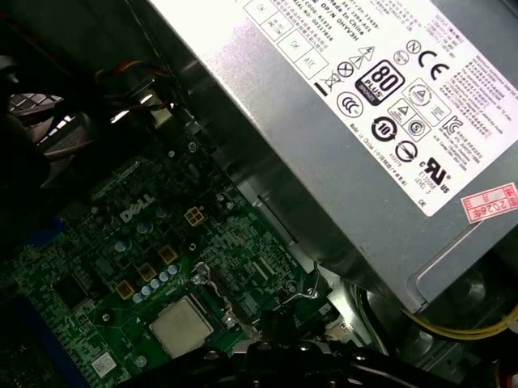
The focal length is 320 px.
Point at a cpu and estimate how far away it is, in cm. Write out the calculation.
Pixel: (180, 326)
Edge pixels: (161, 344), (200, 313)
Apparent span = √((200 − 161)² + (344 − 313)²) = 50 px
Real span ≈ 3.3 cm
Distance from the camera = focal length × real span / apparent span = 320 × 3.3 / 50 = 21.1 cm
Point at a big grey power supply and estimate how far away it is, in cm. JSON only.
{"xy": [365, 122], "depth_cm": 8.5}
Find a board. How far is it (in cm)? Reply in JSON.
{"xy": [235, 255], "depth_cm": 22.2}
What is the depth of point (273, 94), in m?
0.09
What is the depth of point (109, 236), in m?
0.22
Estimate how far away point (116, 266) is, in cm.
22.0
